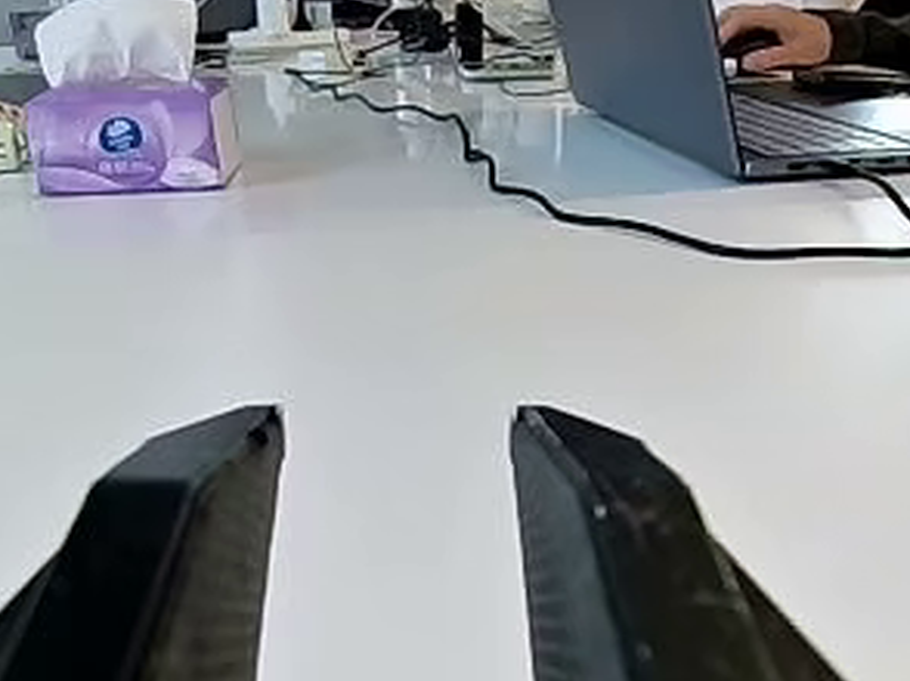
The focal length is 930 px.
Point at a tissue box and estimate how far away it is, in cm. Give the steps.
Pixel: (103, 137)
Edges: (130, 81), (135, 189)
Size in the image = sqrt((135 - 130)**2 + (189 - 81)**2) = 108 px
Real size ~ 6.6 cm
Depth = focal length * real size / size in the image = 930 * 6.6 / 108 = 56.8 cm
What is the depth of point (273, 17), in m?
1.44
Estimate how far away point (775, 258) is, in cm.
44.9
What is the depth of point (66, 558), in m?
0.07
